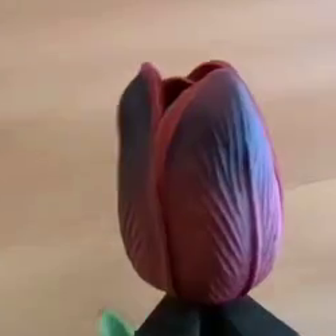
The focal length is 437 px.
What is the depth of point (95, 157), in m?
0.202
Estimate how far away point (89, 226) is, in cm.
19.7
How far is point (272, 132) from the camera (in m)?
0.222
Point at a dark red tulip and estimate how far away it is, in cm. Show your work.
Position in the image: (200, 185)
Edges: (118, 183), (278, 181)
Span in pixels = sqrt((278 - 118)^2 + (183 - 181)^2) = 160 px
Physical span: about 3.3 cm
Depth = focal length * physical span / span in pixels = 437 * 3.3 / 160 = 9.0 cm
